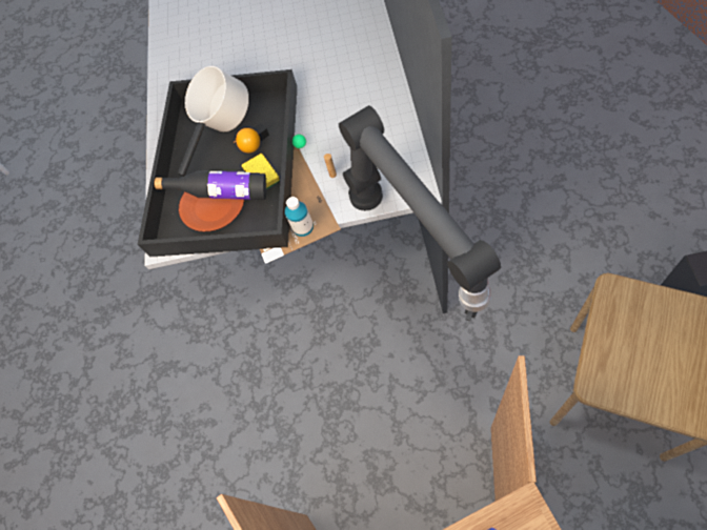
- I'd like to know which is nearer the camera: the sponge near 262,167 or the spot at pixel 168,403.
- The sponge near 262,167, by the look of it.
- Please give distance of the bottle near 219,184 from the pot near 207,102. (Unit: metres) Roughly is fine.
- I get 0.4 m.
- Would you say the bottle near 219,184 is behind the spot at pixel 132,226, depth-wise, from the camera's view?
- No.
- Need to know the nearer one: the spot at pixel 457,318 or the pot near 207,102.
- It's the pot near 207,102.
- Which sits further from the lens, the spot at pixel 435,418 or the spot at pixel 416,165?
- The spot at pixel 435,418 is farther.
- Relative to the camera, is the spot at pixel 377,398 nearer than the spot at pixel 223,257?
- Yes.
